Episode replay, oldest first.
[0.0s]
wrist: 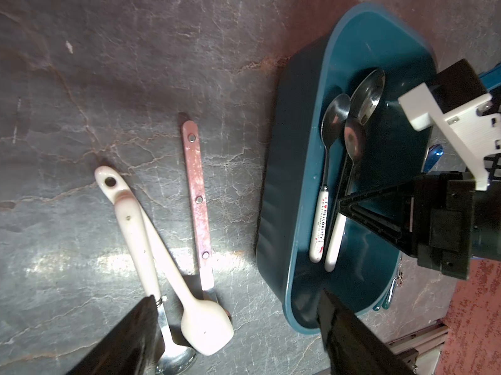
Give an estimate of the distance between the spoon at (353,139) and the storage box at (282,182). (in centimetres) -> Approximately 12.2 centimetres.
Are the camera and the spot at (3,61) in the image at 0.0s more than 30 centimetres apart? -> No.
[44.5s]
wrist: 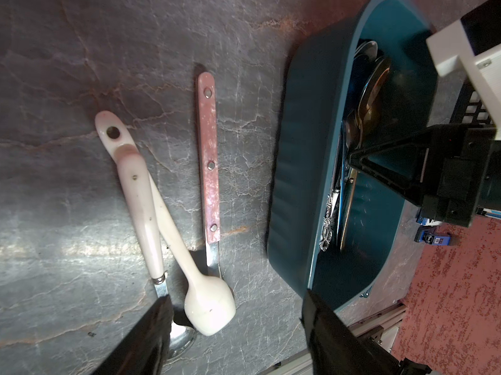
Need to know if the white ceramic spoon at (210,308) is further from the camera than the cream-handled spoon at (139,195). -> Yes.
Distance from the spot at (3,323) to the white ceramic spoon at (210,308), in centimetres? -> Approximately 11.9 centimetres.
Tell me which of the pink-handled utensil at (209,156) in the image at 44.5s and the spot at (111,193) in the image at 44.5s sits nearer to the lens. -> The spot at (111,193) in the image at 44.5s.
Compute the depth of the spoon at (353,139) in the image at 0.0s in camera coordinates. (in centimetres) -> Approximately 24.2 centimetres.
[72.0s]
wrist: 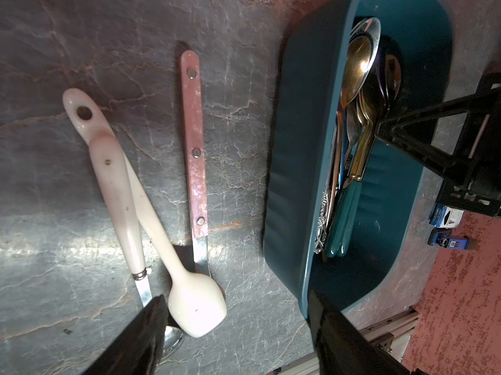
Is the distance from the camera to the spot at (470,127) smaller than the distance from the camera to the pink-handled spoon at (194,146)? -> No.
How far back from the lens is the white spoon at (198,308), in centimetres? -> Approximately 15.0 centimetres.
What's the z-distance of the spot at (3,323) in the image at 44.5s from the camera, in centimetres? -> Approximately 10.8 centimetres.
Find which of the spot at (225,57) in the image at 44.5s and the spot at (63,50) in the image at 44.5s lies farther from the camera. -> The spot at (225,57) in the image at 44.5s.
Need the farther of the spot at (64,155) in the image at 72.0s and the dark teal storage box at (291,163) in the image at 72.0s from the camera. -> The dark teal storage box at (291,163) in the image at 72.0s.
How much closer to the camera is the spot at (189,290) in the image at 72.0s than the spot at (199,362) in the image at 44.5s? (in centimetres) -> 6.1 centimetres.
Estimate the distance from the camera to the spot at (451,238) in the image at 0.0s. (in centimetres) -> Approximately 15.8 centimetres.
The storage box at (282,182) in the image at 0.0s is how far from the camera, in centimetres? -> Approximately 17.3 centimetres.
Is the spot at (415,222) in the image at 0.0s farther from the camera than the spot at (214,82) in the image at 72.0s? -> Yes.
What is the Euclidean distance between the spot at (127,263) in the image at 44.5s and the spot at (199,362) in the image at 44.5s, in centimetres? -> Approximately 13.5 centimetres.
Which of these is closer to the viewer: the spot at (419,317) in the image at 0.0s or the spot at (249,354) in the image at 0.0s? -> The spot at (249,354) in the image at 0.0s.
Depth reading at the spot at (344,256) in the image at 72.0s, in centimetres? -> Approximately 26.2 centimetres.
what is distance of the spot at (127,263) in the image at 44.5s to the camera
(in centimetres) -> Approximately 14.1 centimetres.
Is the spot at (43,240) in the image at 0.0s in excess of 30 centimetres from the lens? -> No.
